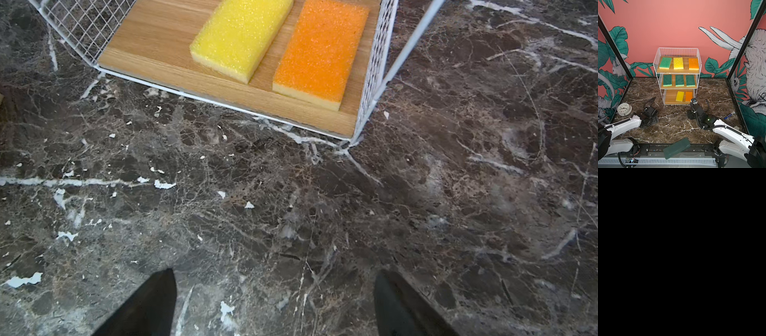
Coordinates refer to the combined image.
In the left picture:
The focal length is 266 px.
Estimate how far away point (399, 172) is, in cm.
25.3
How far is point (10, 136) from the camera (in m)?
0.282
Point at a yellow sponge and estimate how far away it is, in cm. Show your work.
Position in the image: (241, 26)
Edges: (215, 9), (271, 43)
Size in pixels = √((271 − 215)² + (43 − 9)²) = 66 px
Real size ≈ 7.3 cm
Depth = focal length × real size ÷ size in pixels = 266 × 7.3 ÷ 66 = 29.4 cm
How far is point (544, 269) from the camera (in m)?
0.219
